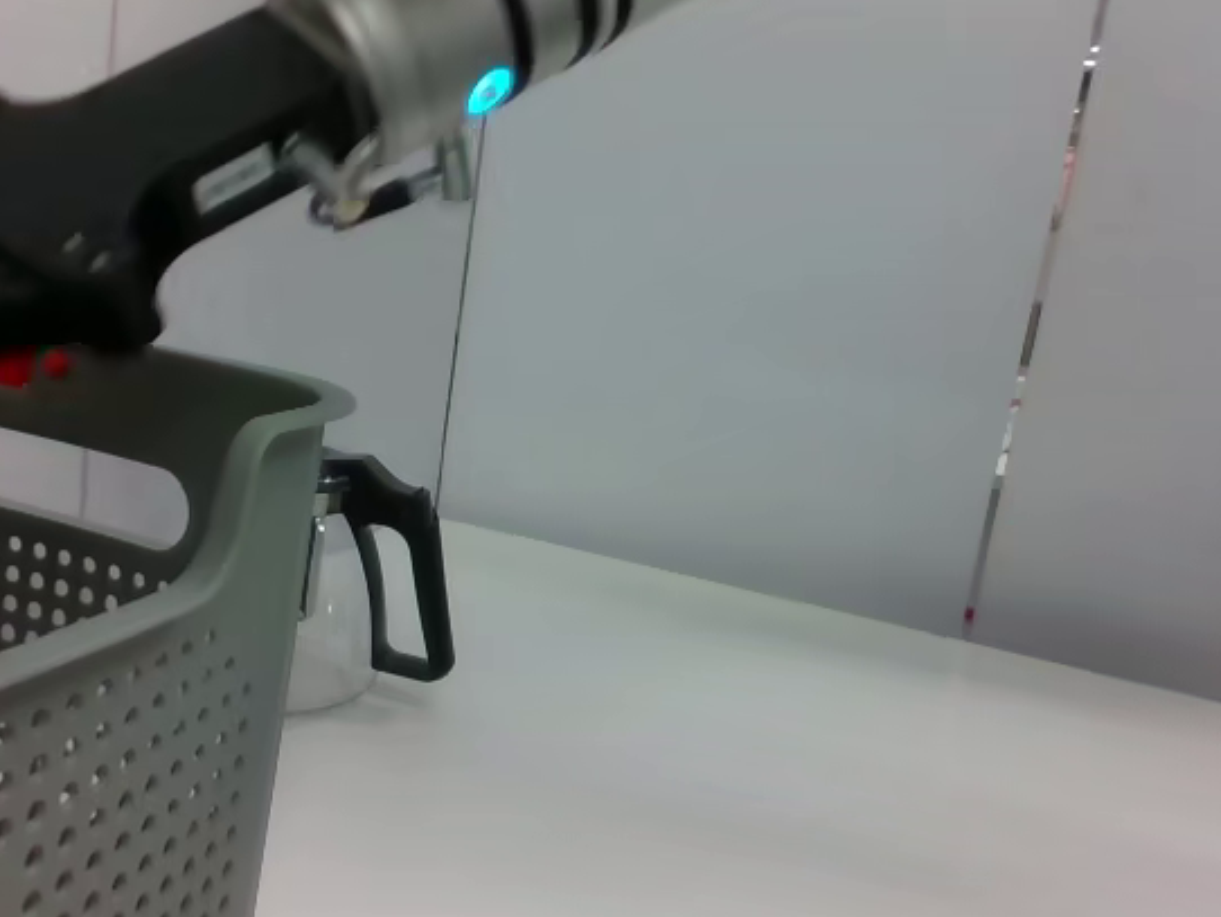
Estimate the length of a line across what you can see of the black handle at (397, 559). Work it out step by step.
Physical size ≈ 11.1 cm
Endpoints: (372, 457), (428, 680)
Size in pixels = sqrt((428 - 372)^2 + (680 - 457)^2) = 230 px
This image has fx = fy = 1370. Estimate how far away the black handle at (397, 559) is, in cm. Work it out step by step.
Depth = focal length * physical size / size in pixels = 1370 * 11.1 / 230 = 66.1 cm
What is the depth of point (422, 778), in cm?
59.6
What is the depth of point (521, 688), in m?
0.712
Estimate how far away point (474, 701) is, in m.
0.686
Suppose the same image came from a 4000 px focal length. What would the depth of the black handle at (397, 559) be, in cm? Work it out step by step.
Depth = focal length * physical size / size in pixels = 4000 * 11.1 / 230 = 193.0 cm
